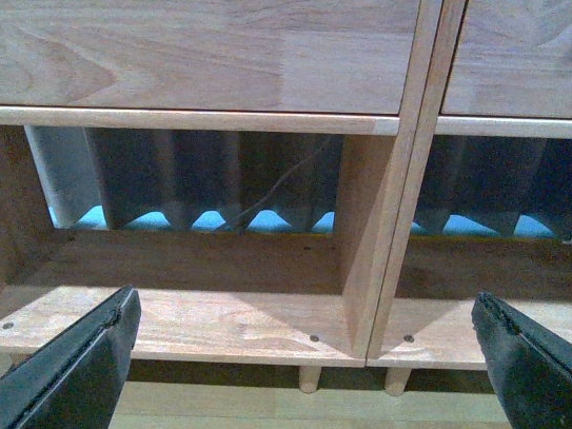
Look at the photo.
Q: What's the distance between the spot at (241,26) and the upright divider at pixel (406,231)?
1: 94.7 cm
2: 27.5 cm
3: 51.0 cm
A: 2
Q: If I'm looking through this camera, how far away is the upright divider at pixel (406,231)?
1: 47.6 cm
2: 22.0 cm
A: 1
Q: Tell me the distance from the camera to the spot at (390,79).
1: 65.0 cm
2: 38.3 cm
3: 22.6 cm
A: 2
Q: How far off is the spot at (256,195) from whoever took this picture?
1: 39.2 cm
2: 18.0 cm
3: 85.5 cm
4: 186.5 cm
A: 3
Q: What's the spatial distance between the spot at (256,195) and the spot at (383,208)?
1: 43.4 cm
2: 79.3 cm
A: 1
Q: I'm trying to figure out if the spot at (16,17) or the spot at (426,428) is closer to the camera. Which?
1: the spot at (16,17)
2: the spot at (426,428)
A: 1
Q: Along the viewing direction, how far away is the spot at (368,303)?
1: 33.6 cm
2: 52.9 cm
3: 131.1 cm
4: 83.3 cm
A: 2
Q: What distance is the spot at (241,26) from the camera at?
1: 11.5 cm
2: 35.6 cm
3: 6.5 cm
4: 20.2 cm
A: 2
